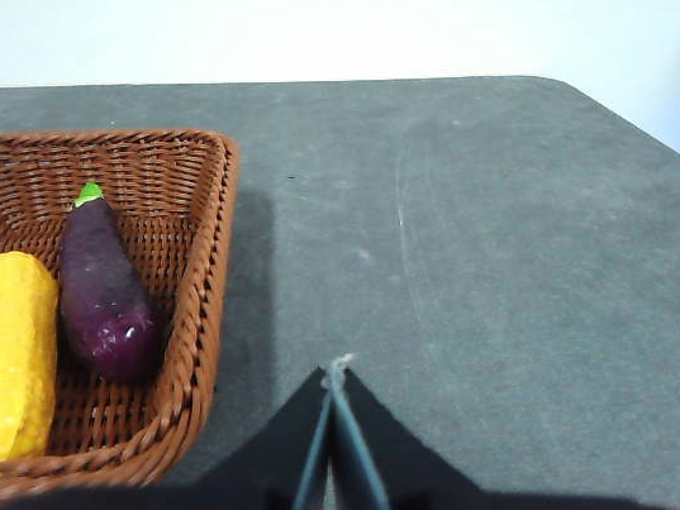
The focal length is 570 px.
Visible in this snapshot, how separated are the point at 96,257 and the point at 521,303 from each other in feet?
0.803

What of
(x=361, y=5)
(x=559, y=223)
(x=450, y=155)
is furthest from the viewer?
(x=361, y=5)

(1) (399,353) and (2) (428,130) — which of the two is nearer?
(1) (399,353)

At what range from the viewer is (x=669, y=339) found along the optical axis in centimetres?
32.7

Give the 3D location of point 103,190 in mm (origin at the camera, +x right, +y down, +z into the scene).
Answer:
(-164, -45, 398)

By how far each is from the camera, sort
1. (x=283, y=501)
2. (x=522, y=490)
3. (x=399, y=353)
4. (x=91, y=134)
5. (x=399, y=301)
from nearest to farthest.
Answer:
(x=283, y=501)
(x=522, y=490)
(x=399, y=353)
(x=399, y=301)
(x=91, y=134)

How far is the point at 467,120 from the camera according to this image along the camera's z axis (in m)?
0.622

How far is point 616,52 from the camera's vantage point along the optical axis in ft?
2.474

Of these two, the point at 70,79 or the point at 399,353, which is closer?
the point at 399,353

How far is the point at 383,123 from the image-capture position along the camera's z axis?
608mm

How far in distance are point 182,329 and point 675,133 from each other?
84.5cm

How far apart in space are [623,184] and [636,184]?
0.011m

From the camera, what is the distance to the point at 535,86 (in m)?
0.736

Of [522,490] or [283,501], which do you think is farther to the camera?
[522,490]

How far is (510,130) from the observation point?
1.962 feet

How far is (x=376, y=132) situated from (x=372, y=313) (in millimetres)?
294

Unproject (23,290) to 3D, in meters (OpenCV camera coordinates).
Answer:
(-0.145, 0.016, 0.263)

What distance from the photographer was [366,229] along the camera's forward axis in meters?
0.423

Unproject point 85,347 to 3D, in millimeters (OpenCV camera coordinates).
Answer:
(-110, 40, 248)

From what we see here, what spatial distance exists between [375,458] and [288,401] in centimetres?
2.7

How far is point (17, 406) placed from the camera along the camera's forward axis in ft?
0.698

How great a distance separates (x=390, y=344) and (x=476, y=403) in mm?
58

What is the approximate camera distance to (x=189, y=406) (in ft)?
0.629
